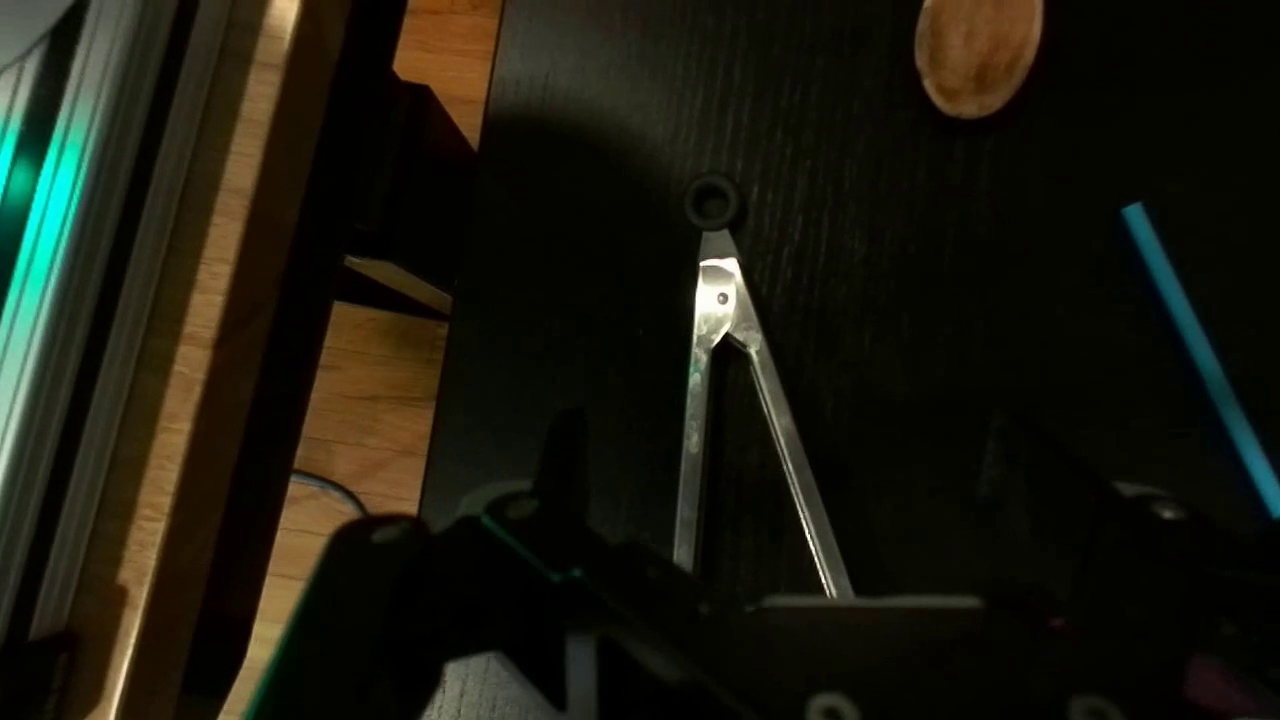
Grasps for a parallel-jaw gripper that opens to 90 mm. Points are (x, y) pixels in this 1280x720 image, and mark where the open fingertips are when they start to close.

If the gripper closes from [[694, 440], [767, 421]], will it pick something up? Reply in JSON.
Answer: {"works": false, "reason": "too_narrow"}

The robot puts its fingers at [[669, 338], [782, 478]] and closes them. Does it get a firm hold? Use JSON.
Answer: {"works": false, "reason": "finger_hits_object"}

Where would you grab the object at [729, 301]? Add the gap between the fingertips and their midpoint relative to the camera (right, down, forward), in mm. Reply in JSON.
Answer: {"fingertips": [[648, 456], [813, 405]], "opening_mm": 65, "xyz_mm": [32, 26, 278]}

